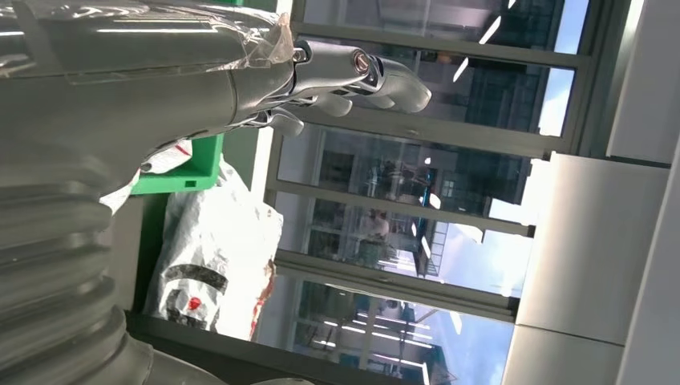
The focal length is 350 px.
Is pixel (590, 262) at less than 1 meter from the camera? no
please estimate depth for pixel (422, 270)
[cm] I'd say 229.5 centimeters.
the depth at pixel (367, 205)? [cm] It's about 233.6 centimeters away.
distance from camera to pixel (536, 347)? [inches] Roughly 81.6 inches.
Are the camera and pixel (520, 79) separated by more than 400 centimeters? no
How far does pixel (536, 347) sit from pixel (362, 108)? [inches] I get 72.5 inches.
